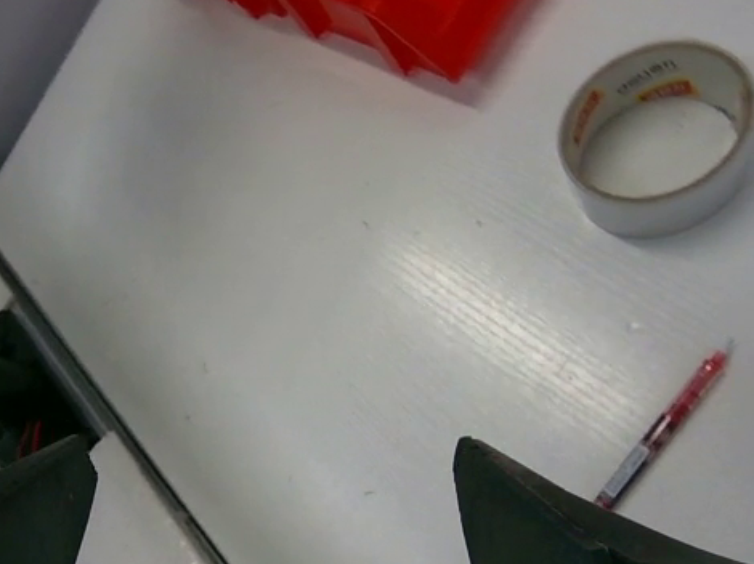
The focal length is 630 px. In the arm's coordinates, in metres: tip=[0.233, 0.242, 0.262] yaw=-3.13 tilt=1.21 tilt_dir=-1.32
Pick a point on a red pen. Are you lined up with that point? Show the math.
Red pen: pixel (669, 423)
Going straight down, the gripper lands at: (517, 505)
Error right in the image ≈ 0.078 m
Error up in the image ≈ 0.037 m
Image right, in the arm's axes = (cos(yaw), sin(yaw)) = (cos(-3.13), sin(-3.13)) = (-1.000, -0.012)
Image up, in the arm's axes = (-sin(yaw), cos(yaw)) = (0.012, -1.000)
Move = error right × image right + error up × image up = 0.078 × (-1.000, -0.012) + 0.037 × (0.012, -1.000) = (-0.078, -0.038) m
New position = tip + move = (0.233, 0.242) + (-0.078, -0.038) = (0.155, 0.204) m
Distance to move = √((-0.078)² + (-0.038)²) = 0.087 m
Lined up (within 0.02 m)? 0.087 ≥ 0.02, so no
